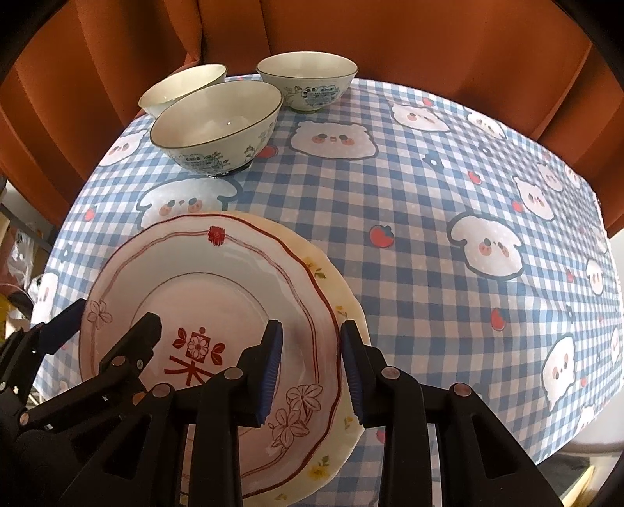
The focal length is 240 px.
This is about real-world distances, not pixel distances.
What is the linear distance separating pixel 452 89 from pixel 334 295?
0.466 metres

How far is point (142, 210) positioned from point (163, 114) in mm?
106

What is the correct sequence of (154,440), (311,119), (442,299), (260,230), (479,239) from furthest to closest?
1. (311,119)
2. (479,239)
3. (442,299)
4. (260,230)
5. (154,440)

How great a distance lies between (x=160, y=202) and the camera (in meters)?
0.212

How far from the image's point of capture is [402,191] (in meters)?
0.223

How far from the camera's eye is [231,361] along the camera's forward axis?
129 mm

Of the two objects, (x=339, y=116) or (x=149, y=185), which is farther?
(x=339, y=116)

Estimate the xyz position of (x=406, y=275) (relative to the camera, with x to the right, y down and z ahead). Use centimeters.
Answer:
(7.9, 0.6, 18.7)

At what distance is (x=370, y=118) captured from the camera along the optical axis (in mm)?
275

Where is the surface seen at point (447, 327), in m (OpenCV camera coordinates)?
(0.113, 0.049, 0.170)

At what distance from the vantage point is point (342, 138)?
25.2cm

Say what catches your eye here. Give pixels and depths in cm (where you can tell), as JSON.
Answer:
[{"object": "cream plate", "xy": [343, 307]}, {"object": "tablecloth", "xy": [429, 233], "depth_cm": 20.4}, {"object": "red-trimmed plate", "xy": [242, 265], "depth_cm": 13.4}]

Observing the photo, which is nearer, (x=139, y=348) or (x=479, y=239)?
(x=139, y=348)

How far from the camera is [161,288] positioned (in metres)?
0.138

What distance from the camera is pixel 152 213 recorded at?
0.206 metres

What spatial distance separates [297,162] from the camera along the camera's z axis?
23.3 centimetres

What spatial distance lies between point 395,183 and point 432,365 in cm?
17.6

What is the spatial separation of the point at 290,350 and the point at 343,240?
106 millimetres
